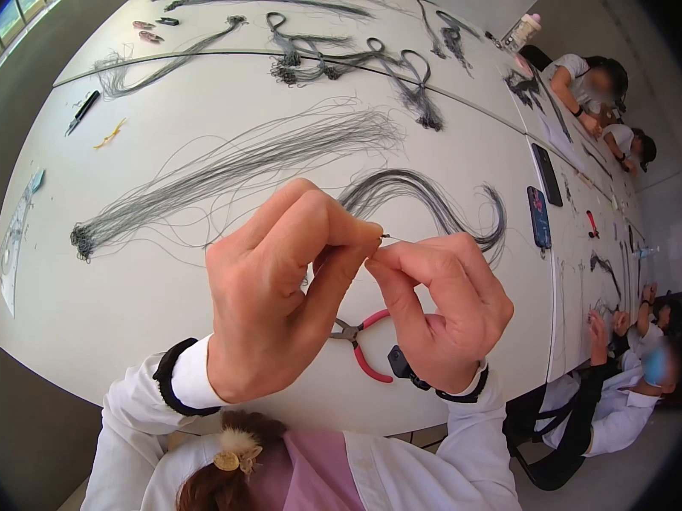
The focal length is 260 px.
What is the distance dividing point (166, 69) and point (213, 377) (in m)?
0.50

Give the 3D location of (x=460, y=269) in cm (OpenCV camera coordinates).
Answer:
(5.5, 0.7, 11.2)

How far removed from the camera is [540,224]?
0.45 meters

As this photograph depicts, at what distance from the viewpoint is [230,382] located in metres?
0.11

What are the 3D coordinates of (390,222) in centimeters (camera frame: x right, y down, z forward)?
(15.0, -9.8, 78.5)

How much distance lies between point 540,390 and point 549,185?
2.353 feet

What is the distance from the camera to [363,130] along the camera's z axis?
363mm

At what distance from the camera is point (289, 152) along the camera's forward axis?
1.070ft

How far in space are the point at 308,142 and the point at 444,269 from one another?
0.954 feet

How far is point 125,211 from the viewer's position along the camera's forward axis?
255 mm

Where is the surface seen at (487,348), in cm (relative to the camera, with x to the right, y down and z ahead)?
(7.1, 4.5, 10.7)

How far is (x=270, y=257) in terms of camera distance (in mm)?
86

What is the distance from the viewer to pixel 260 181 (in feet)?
1.02

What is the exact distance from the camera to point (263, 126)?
325 mm

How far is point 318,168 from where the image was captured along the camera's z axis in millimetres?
334
